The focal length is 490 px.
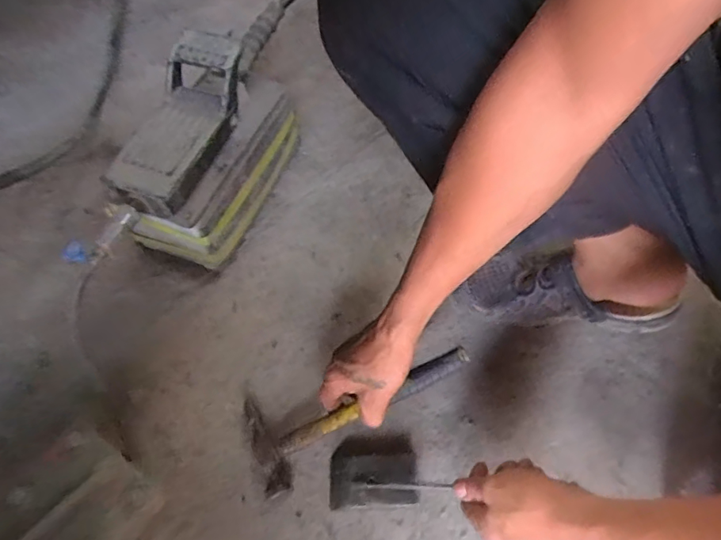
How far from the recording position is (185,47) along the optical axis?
57.7cm

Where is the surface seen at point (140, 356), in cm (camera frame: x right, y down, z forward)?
(-26.8, 10.6, 59.9)

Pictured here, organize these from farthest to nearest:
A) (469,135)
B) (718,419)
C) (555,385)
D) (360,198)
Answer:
(360,198) → (555,385) → (718,419) → (469,135)

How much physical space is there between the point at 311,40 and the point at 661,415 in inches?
30.26

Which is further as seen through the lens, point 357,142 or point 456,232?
point 357,142

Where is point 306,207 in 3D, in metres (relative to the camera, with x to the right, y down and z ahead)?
(-0.077, -0.090, 0.700)

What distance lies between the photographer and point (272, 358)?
1.959ft

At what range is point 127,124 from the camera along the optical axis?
2.526ft

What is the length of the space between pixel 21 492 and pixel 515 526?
1.381 feet

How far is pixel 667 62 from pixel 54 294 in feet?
2.287

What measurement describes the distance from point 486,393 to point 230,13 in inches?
31.56

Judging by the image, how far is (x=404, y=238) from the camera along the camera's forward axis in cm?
68.1

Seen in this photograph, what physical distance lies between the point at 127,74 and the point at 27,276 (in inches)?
15.12

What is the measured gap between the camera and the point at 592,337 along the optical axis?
2.014 ft

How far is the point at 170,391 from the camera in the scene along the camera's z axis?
0.579m

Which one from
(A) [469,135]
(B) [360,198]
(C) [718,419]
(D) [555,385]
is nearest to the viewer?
(A) [469,135]

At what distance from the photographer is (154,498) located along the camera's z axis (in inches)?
16.50

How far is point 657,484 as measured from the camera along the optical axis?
0.521 m

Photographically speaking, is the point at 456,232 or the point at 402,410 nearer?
the point at 456,232

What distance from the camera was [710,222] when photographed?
363 millimetres

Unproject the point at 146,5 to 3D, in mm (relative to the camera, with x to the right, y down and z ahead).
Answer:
(-415, -514, 953)

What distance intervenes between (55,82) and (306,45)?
437mm

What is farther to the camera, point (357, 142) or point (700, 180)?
point (357, 142)
